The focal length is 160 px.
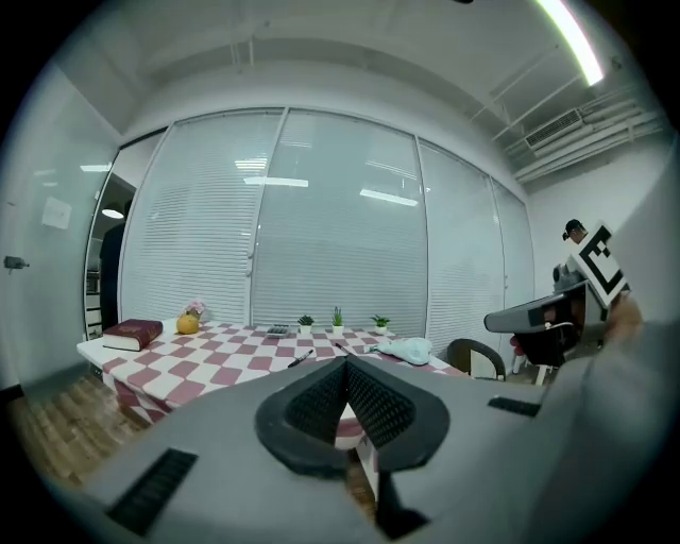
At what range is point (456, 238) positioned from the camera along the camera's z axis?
3.584 feet

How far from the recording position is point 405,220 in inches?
39.48

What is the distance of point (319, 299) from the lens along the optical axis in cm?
86.9

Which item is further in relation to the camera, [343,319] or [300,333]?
[343,319]

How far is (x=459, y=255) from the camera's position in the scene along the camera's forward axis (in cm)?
108.8

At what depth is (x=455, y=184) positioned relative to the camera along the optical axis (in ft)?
3.772

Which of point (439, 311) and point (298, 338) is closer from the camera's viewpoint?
point (298, 338)

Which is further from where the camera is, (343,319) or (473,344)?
(473,344)

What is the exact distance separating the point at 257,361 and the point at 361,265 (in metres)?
0.705

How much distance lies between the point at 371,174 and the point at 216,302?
1.234 m

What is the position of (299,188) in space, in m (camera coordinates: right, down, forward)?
(-0.261, -0.512, 0.881)

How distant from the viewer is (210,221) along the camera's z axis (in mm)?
756

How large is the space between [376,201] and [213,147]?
1233 millimetres

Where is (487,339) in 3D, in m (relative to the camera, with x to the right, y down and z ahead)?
(1.352, 0.618, 1.135)

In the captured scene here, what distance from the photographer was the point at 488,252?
1182mm

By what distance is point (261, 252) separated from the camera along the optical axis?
81.7cm

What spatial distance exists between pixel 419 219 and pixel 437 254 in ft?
0.913

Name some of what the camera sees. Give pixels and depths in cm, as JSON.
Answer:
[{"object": "pouch", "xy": [405, 349], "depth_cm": 46.9}]
